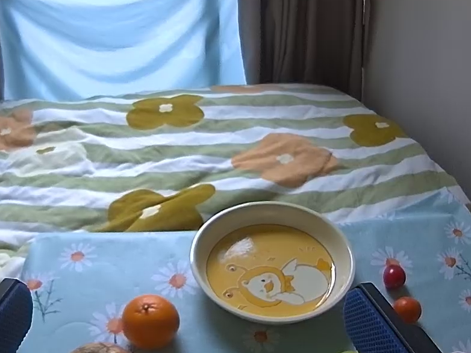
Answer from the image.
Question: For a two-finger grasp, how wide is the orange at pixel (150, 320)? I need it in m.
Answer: 0.058m

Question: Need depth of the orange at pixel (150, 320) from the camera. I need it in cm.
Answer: 34.5cm

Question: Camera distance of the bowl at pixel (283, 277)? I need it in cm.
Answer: 43.2cm

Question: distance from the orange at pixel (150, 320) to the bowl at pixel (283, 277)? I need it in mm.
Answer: 177mm

